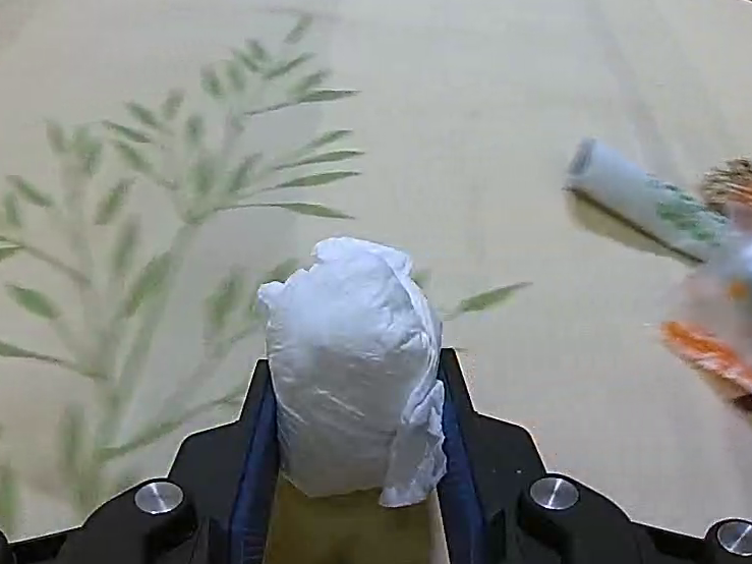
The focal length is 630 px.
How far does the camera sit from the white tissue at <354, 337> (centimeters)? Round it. Roughly 10 cm.
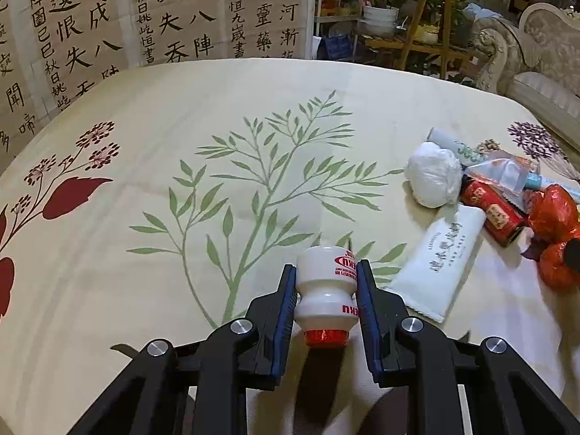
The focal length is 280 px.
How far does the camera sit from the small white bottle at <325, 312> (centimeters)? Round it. Roughly 10 cm.
